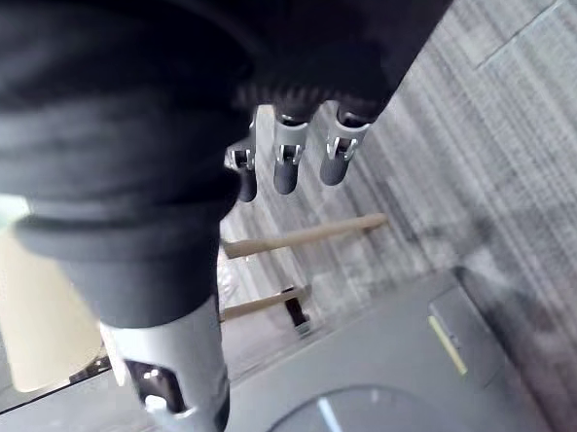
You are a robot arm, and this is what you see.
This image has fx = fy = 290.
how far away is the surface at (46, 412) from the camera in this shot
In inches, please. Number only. 23
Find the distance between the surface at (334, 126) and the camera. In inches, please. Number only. 6
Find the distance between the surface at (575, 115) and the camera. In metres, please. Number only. 0.40
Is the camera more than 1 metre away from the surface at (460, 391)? no
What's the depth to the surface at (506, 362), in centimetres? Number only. 49
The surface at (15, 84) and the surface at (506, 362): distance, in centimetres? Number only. 66
